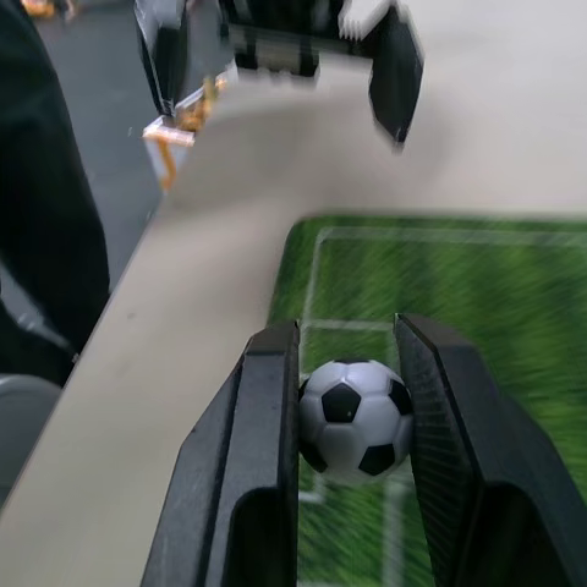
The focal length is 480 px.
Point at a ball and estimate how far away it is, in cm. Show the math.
Position in the image: (355, 402)
Edge pixels: (355, 361), (355, 483)
Apparent size = 483 − 361 = 122 px
True size ≈ 2.1 cm
Depth = focal length × true size ÷ apparent size = 480 × 2.1 ÷ 122 = 8.3 cm
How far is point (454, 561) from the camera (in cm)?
6.5
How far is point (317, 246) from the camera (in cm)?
20.7
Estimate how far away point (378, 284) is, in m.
0.190
